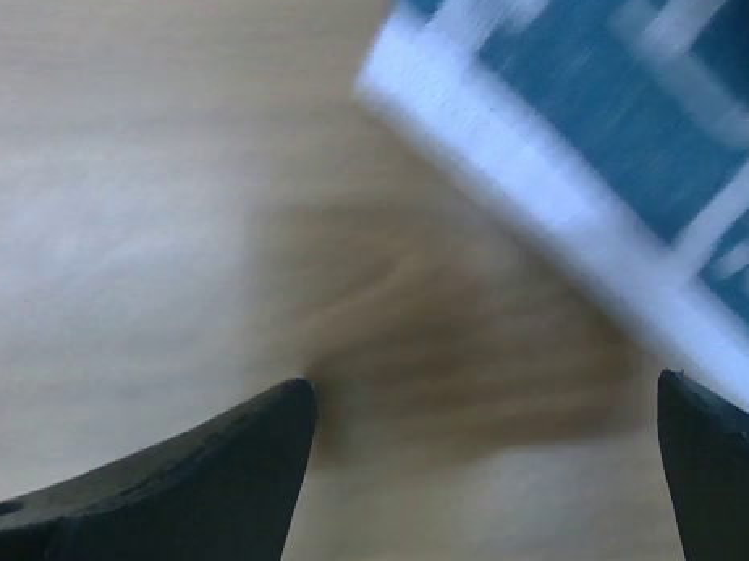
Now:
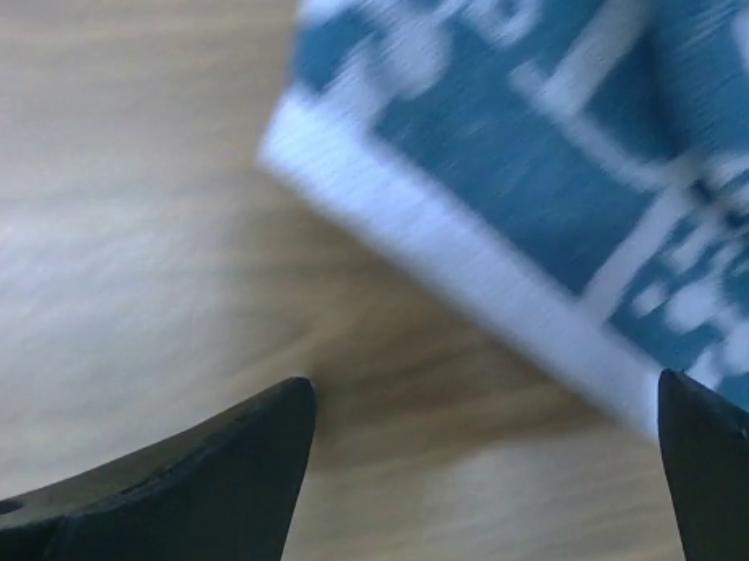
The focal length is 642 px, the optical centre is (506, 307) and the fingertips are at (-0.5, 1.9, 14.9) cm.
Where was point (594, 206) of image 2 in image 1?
[690, 155]
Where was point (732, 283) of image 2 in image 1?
out of view
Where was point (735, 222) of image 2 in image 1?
out of view
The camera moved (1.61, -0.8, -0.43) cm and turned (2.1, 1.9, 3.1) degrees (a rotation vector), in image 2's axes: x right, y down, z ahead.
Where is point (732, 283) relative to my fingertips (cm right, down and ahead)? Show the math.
In image 1: out of view, so can't triangulate
Estimated depth ~ 17.3 cm
Right of the camera = (x - centre x) * depth / focal length = (732 - 506) * 17.3 / 642 = 6.1 cm
Down from the camera = (y - centre y) * depth / focal length = (283 - 307) * 17.3 / 642 = -0.6 cm
Offset = (right, down, depth) - fingertips = (6.1, -0.6, 17.3) - (-0.5, 1.9, 14.9) = (6.6, -2.5, 2.4) cm
Is that point where the fingertips would close? no
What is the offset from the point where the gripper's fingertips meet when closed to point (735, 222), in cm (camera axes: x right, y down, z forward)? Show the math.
In image 1: out of view, so can't triangulate
Estimated depth ~ 17.0 cm
Right of the camera = (x - centre x) * depth / focal length = (735 - 506) * 17.0 / 642 = 6.1 cm
Down from the camera = (y - centre y) * depth / focal length = (222 - 307) * 17.0 / 642 = -2.3 cm
Offset = (right, down, depth) - fingertips = (6.1, -2.3, 17.0) - (-0.5, 1.9, 14.9) = (6.6, -4.2, 2.1) cm
Is that point where the fingertips would close? no
